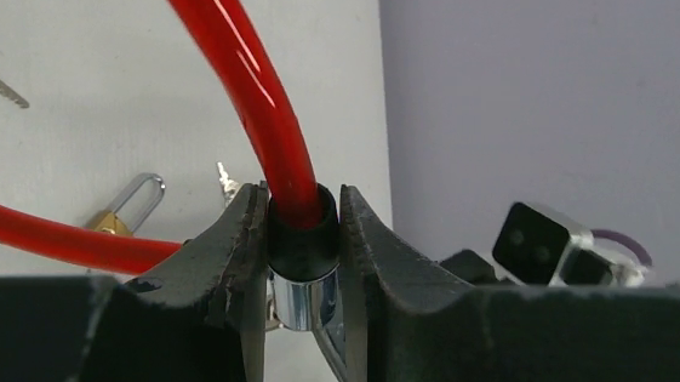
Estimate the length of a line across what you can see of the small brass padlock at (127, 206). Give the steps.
True size ≈ 2.7 cm
Opposite edges: (117, 196), (143, 222)
Apparent size = √((143 − 117)² + (222 − 196)²) = 37 px
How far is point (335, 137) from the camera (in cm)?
59.2
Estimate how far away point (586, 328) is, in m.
0.032
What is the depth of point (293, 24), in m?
0.529
